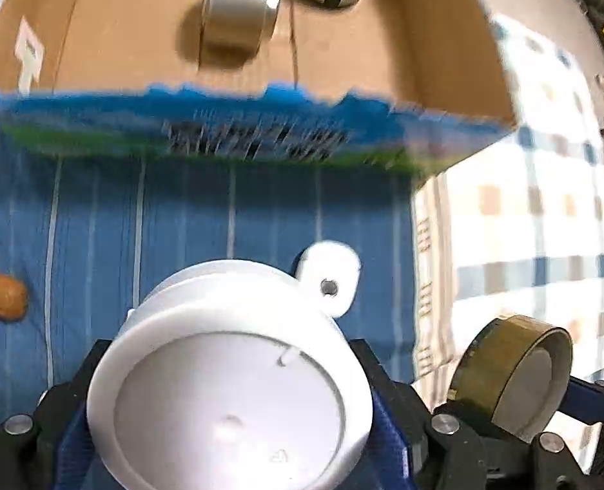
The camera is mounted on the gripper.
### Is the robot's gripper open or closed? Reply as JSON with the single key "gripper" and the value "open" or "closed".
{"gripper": "open"}

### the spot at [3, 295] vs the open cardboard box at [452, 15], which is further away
the open cardboard box

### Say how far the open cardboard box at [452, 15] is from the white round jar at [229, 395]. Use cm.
32.6 cm

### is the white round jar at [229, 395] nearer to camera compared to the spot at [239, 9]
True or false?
true

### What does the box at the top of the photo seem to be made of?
It seems to be made of cardboard.

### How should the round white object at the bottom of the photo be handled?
Grip it evenly from both sides and keep it upright in case there is something inside.

